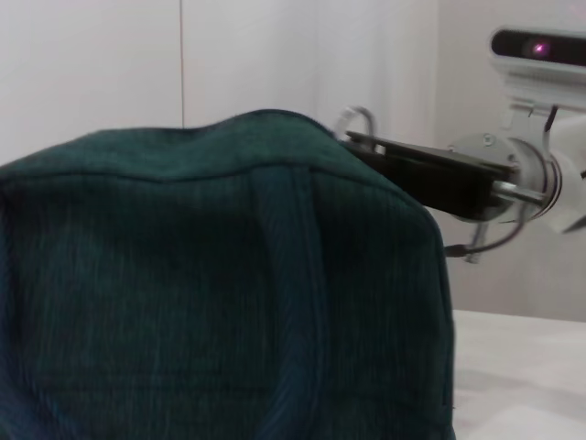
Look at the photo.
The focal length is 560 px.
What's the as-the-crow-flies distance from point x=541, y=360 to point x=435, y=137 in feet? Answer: 3.8 feet
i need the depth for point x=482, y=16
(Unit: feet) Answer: 5.2 feet
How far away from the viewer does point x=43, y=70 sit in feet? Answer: 1.7 feet
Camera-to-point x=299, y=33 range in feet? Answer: 3.1 feet
